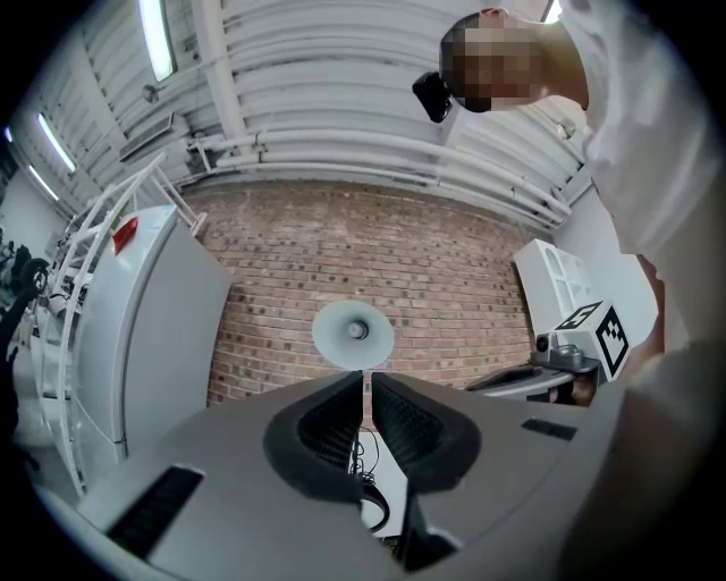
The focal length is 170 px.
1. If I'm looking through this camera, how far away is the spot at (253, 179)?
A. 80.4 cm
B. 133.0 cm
B
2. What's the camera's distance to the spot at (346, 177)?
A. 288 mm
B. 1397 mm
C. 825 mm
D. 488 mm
B
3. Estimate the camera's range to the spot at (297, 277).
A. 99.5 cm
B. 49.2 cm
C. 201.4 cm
A
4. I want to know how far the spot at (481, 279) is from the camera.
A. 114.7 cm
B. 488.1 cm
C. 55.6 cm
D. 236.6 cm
A
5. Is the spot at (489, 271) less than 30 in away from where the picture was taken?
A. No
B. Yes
A
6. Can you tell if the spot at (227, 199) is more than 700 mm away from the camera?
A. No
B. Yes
B
